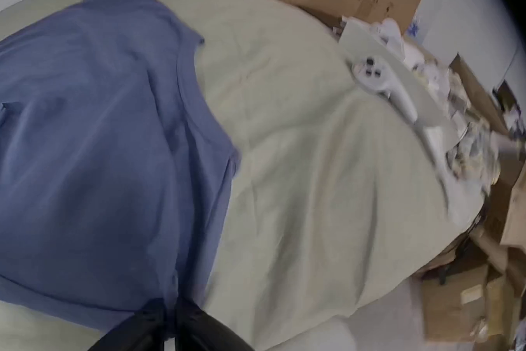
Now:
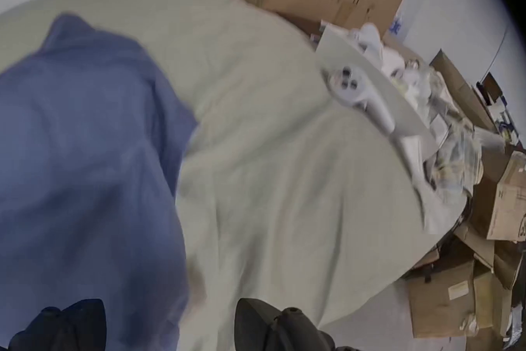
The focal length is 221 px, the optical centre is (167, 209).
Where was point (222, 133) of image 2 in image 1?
[255, 104]
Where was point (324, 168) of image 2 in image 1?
[354, 144]
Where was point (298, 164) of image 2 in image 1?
[330, 138]
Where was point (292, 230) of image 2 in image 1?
[329, 200]
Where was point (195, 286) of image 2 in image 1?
[230, 252]
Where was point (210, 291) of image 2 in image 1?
[248, 258]
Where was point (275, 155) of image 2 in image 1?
[308, 128]
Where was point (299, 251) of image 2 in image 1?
[337, 221]
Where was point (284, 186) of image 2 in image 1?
[319, 156]
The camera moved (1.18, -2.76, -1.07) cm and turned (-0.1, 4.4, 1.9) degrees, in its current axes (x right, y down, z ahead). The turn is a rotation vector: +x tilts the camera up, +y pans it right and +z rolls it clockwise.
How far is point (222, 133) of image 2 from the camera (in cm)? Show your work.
Same point in image 1: (255, 104)
Lens distortion: too large to triangulate
Estimated depth ≈ 19.1 cm
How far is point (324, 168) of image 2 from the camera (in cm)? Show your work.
Same point in image 1: (354, 144)
Lens distortion: too large to triangulate
Estimated depth ≈ 18.1 cm
